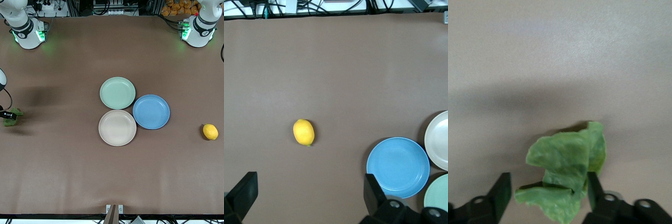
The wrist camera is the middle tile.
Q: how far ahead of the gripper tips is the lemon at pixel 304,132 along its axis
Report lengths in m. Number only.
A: 0.392
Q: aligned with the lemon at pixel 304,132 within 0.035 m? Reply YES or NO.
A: NO
